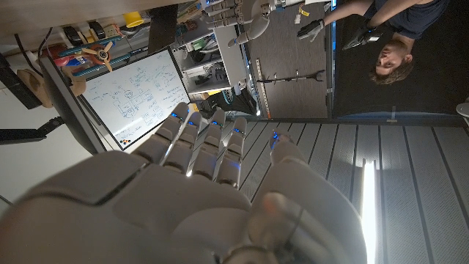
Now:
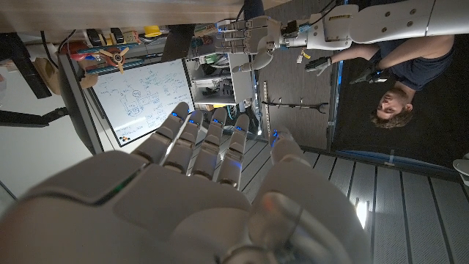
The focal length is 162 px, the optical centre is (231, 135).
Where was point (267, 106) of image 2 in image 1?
[262, 84]
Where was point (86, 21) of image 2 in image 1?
[60, 14]
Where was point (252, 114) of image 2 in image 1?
[248, 95]
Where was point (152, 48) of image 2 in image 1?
[136, 44]
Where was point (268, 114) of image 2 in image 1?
[265, 92]
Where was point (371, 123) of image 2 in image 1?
[370, 82]
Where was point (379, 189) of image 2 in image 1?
[384, 147]
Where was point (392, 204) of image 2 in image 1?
[398, 160]
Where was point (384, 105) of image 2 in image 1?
[383, 60]
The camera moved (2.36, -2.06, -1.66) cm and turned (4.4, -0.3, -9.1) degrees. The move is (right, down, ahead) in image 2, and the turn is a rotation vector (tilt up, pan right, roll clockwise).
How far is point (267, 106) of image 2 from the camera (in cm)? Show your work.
Same point in image 1: (262, 84)
Lens distortion: small
Without the rotation = (262, 84) rotated by (-4.4, 0.3, 9.1) degrees = (269, 103)
Shift in y = 103 - 106 = -3 px, too small to triangulate
Depth by eye ≈ 253.7 cm
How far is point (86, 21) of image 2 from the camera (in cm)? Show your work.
Same point in image 1: (60, 14)
Lens distortion: small, but non-square pixels can throw off triangulation
Depth by eye ≈ 46.1 cm
